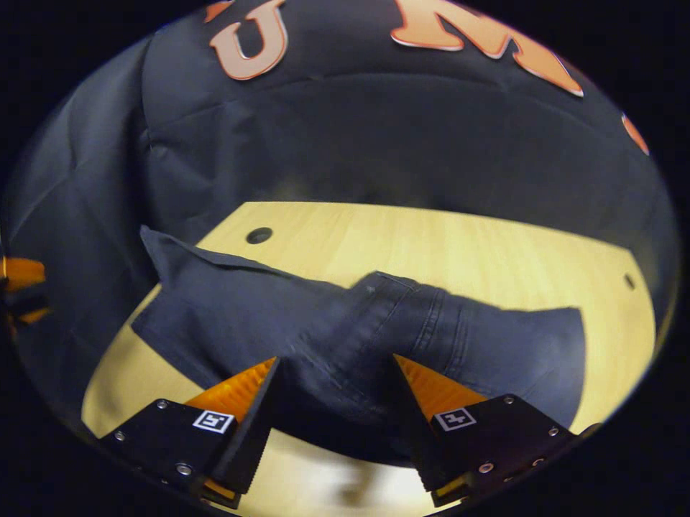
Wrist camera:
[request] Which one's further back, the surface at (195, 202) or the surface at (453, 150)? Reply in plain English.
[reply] The surface at (195, 202) is farther.
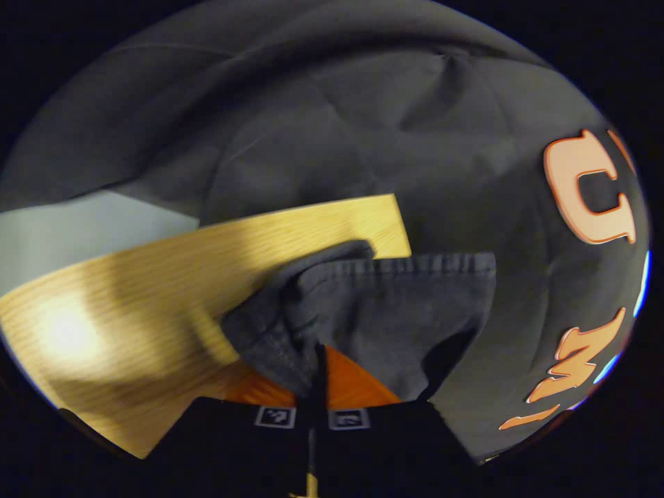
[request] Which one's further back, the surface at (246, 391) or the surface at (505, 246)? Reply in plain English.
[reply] The surface at (505, 246) is farther.
